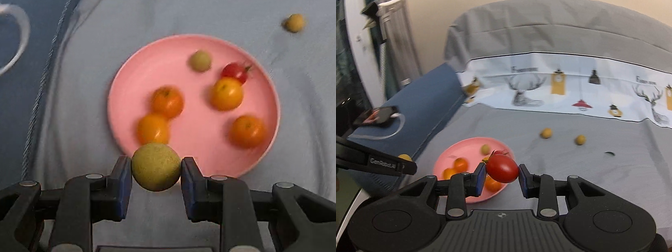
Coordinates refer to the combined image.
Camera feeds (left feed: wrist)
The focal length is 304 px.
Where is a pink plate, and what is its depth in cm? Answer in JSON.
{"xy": [198, 117], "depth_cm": 35.3}
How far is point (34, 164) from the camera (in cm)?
29.9
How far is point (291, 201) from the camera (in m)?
0.084
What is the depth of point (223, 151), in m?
0.330
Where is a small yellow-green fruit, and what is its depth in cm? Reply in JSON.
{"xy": [156, 166], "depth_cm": 12.9}
